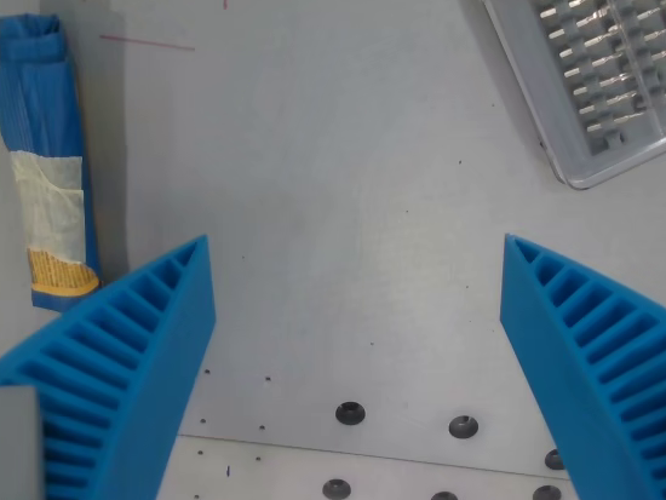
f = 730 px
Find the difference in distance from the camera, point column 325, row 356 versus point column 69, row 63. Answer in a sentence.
The distance from the camera to point column 325, row 356 exceeds that to point column 69, row 63 by 95 millimeters.

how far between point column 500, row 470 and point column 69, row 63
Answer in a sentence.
Taking depth into account, point column 500, row 470 and point column 69, row 63 are 340 millimeters apart.

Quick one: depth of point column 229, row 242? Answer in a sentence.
In this image, the depth of point column 229, row 242 is roughly 398 millimeters.

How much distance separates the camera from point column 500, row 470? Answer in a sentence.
Point column 500, row 470 lies at roughly 461 millimeters from the camera.

